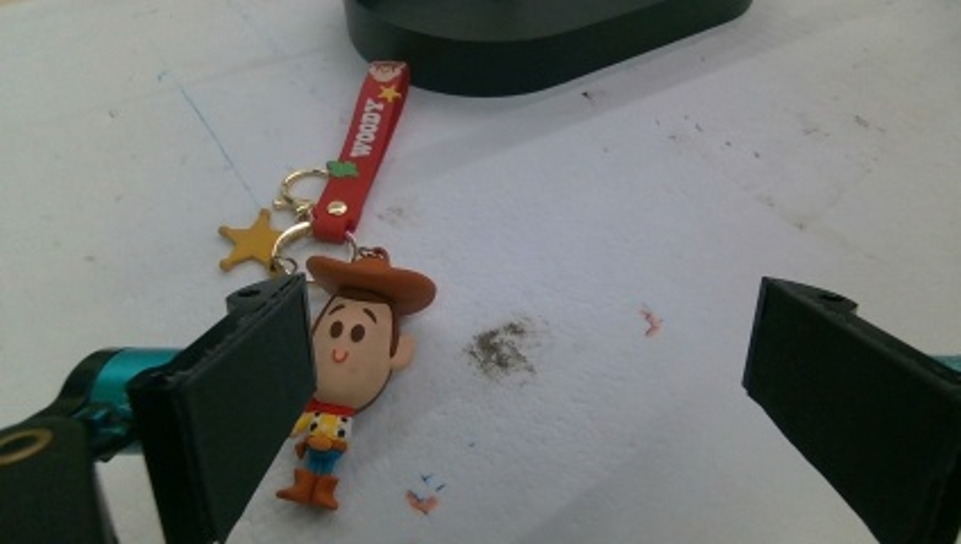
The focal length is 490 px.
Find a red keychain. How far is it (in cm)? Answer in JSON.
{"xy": [379, 293], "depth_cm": 15.2}
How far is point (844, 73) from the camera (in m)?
0.290
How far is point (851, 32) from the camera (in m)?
0.322
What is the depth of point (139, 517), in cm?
12.7
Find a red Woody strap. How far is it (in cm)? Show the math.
Pixel: (352, 171)
Endpoints: (344, 145), (382, 159)
Apparent size = sqrt((382 - 344)**2 + (159 - 145)**2) = 40 px
True size ~ 1.8 cm
Distance from the camera = focal length * true size / apparent size = 490 * 1.8 / 40 = 22.1 cm
